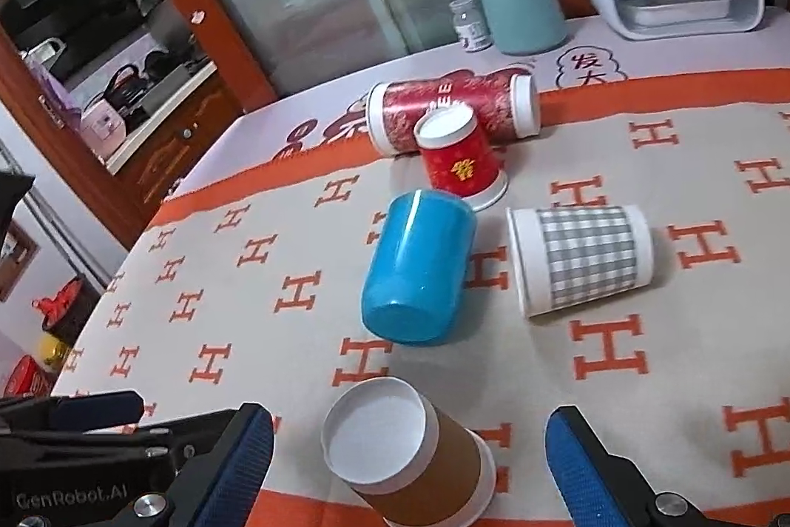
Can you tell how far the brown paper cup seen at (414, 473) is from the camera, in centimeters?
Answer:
Estimated at 19.9 cm.
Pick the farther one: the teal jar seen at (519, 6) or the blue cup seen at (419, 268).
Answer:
I think the teal jar.
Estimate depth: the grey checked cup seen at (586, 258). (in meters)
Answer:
The grey checked cup seen at (586, 258) sits about 0.270 m away.
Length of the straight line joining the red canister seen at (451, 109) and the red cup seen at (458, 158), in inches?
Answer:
approx 2.1 in
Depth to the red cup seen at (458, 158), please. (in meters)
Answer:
The red cup seen at (458, 158) sits about 0.390 m away.
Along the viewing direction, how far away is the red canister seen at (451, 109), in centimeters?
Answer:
I'd estimate 40.1 cm.
